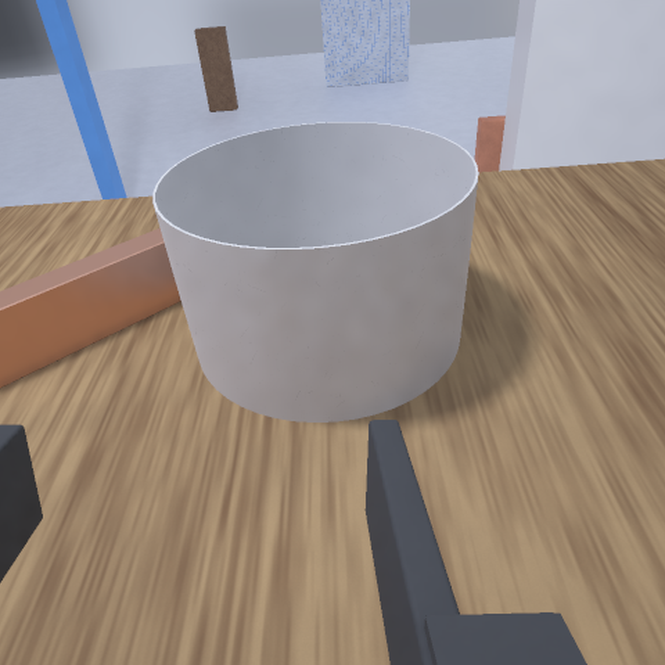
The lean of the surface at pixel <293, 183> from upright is 1°.
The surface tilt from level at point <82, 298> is 90°.
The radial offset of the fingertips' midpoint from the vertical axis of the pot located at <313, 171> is 24 cm.
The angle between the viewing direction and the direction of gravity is 53°.
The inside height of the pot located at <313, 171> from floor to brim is 11 cm.
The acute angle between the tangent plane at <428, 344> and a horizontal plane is 89°.
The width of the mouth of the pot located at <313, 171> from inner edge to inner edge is 18 cm.
